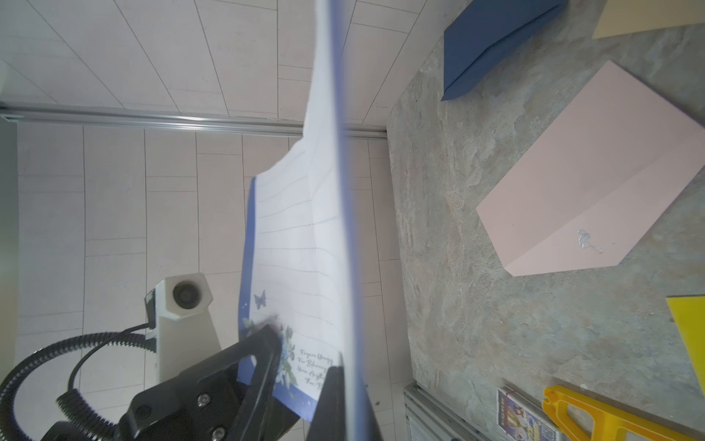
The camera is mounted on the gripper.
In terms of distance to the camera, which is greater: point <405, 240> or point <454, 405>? point <405, 240>
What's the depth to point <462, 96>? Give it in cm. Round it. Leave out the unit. 45
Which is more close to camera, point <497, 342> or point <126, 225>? point <497, 342>
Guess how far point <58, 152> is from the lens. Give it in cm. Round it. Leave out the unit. 63
